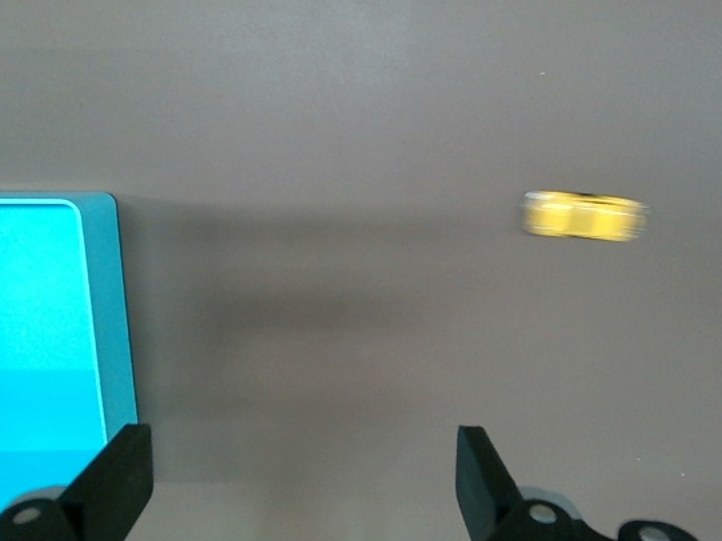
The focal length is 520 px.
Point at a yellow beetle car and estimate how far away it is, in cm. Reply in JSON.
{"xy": [573, 215], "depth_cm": 53.5}
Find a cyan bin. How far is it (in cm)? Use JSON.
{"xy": [23, 385], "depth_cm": 57.1}
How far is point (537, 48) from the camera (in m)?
0.504
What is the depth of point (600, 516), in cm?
64.6
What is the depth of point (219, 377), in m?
0.580
